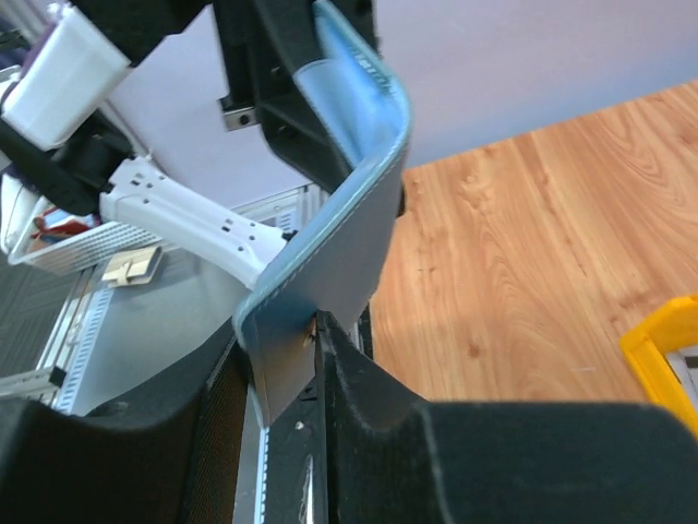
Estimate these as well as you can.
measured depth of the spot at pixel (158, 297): 78.2 centimeters
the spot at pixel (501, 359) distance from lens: 51.7 centimeters
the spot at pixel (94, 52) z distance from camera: 30.9 centimeters
